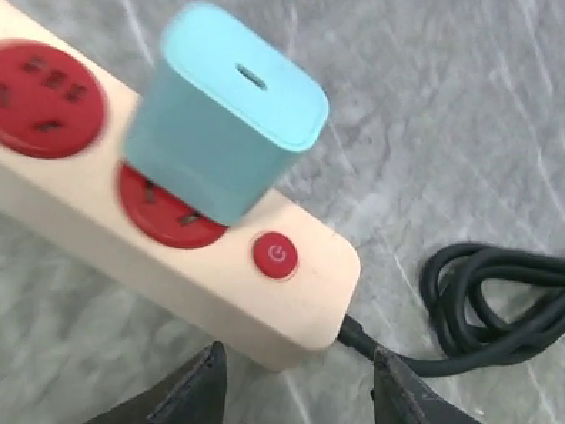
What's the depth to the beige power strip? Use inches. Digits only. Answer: 6.8
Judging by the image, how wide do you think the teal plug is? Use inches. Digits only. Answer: 1.5
